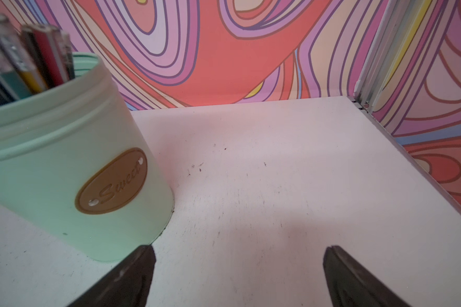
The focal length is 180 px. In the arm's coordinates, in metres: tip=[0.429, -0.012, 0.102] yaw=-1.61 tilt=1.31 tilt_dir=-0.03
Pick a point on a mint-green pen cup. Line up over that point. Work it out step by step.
Mint-green pen cup: pixel (68, 162)
Going straight down, the gripper lands at: (247, 300)
Offset right in the picture: about -0.111 m
Offset up in the picture: about 0.042 m
Picture right, in the arm's axes = (cos(yaw), sin(yaw)) = (cos(-1.61), sin(-1.61)) = (-0.039, -0.999)
Picture up, in the arm's axes = (-sin(yaw), cos(yaw)) = (0.999, -0.039)
Move = offset right * picture right + offset up * picture up = -0.111 * (-0.039, -0.999) + 0.042 * (0.999, -0.039) = (0.046, 0.109) m
Target = tip + move = (0.429, -0.012) + (0.046, 0.109) = (0.475, 0.097) m
Distance to move = sqrt(0.046^2 + 0.109^2) = 0.118 m
Lined up before the move (within 0.02 m)? 0.118 >= 0.02, so no
